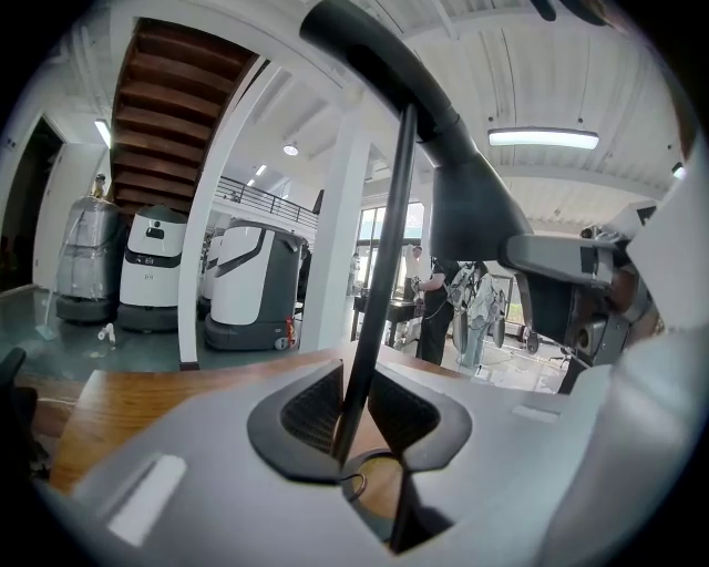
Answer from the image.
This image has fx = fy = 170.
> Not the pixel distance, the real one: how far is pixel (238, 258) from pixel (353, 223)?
Straight-line distance, pixel (238, 258) to pixel (353, 223): 3.0 ft.
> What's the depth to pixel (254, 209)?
The depth at pixel (254, 209) is 17.0 ft.
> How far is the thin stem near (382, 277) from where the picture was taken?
The distance between the lens and the thin stem near (382, 277) is 0.3 ft.
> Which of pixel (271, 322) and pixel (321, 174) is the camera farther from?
Of pixel (271, 322) and pixel (321, 174), the more remote from the camera is pixel (321, 174).
